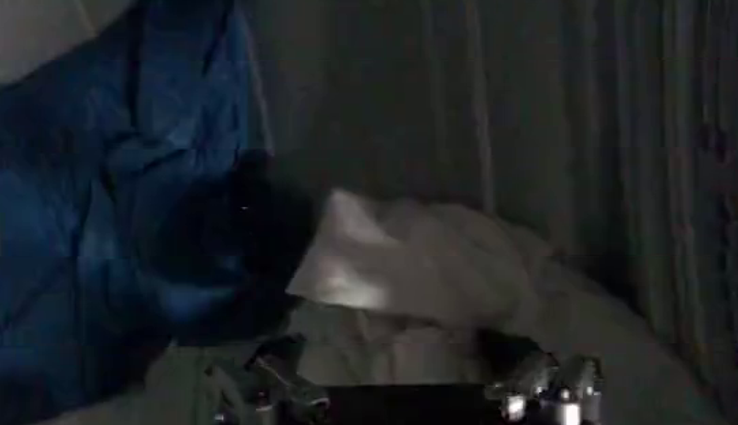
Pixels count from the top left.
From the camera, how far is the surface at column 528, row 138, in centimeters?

23.4

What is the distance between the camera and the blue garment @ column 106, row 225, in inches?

12.3

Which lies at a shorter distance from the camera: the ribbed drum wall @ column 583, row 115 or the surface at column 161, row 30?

ribbed drum wall @ column 583, row 115

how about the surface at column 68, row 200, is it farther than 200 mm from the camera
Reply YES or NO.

YES.

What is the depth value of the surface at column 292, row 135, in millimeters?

281

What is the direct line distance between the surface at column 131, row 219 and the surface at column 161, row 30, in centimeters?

11.8

